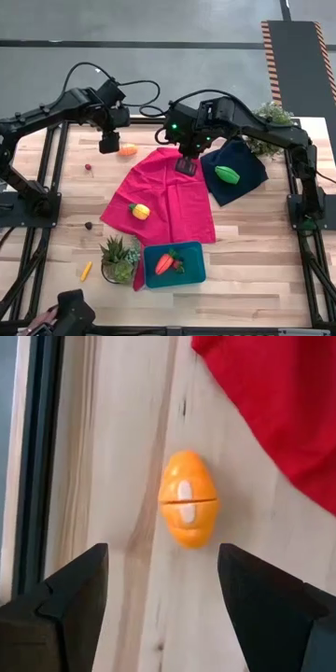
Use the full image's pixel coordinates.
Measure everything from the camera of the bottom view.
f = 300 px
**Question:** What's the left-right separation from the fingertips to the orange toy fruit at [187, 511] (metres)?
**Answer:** right 0.021 m

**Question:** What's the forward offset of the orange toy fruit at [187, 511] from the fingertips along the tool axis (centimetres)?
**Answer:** 9.9 cm

